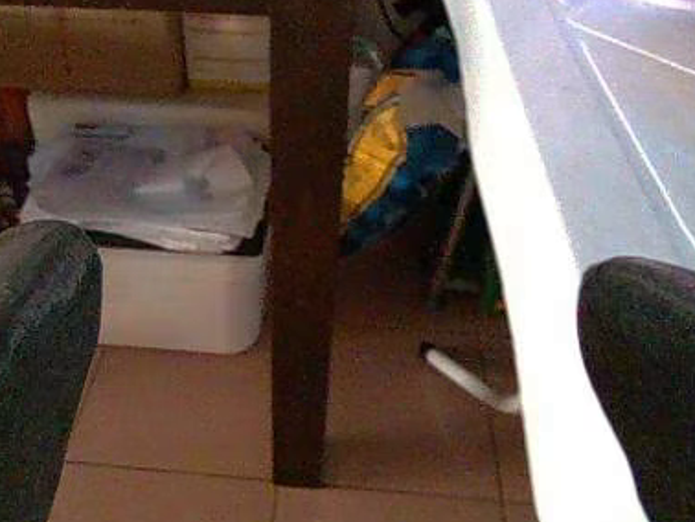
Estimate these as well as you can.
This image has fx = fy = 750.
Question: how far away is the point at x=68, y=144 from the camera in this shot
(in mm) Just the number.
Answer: 1029

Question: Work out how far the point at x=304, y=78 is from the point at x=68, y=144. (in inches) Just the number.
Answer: 23.2

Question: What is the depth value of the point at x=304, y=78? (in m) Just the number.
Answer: 0.562

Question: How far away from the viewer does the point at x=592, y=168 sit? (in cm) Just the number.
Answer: 21.4

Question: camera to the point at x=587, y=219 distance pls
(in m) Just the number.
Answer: 0.194

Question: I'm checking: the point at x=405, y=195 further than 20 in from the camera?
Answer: Yes.

